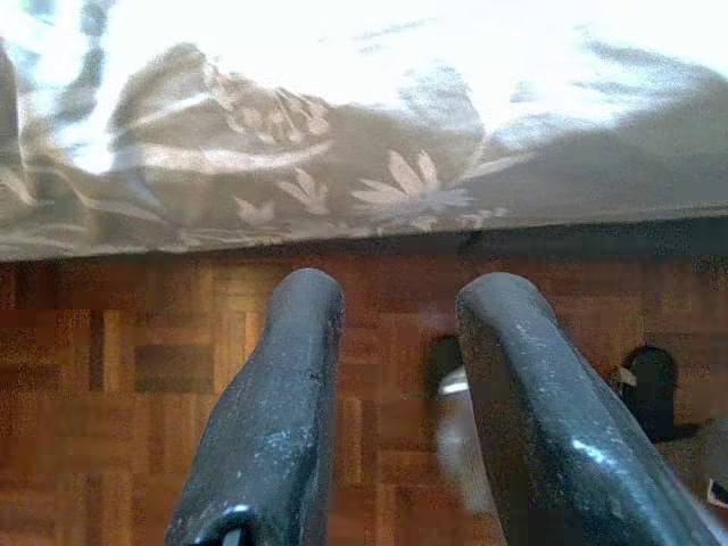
[request] Which one is closer to the lens, the spot at (77, 476) or the spot at (601, 200), in this image? Answer in a sentence.
[reply] The nearer one is the spot at (601, 200).
[request] Under 0.4 m from the camera, the spot at (274, 50)? (yes/no)
[reply] Yes.
[request] Which lies at the greater depth: the spot at (185, 397) or the spot at (562, 110)? Answer in a sentence.
[reply] The spot at (185, 397), it's more distant.
